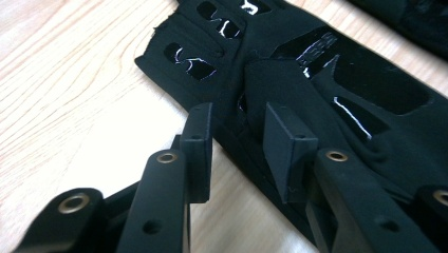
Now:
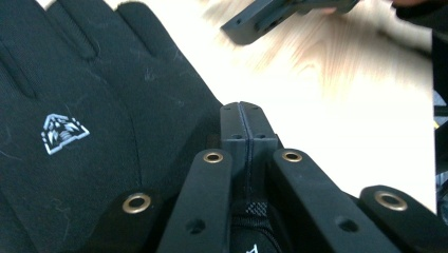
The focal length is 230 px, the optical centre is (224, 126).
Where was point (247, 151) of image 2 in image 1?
moved
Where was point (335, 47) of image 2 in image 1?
out of view
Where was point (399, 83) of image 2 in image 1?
out of view
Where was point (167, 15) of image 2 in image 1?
out of view
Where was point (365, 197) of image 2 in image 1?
on the gripper
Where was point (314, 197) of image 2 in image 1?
on the gripper
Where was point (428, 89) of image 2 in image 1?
out of view
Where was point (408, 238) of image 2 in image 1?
on the gripper
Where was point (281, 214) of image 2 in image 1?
on the gripper
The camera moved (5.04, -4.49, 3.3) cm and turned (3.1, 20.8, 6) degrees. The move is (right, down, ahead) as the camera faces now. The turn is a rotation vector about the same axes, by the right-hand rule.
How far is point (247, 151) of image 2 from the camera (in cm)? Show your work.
In image 1: it moved, so can't triangulate
Estimated depth ≈ 8.7 cm
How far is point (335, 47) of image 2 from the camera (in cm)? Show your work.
In image 1: out of view, so can't triangulate
Estimated depth ≈ 21.1 cm
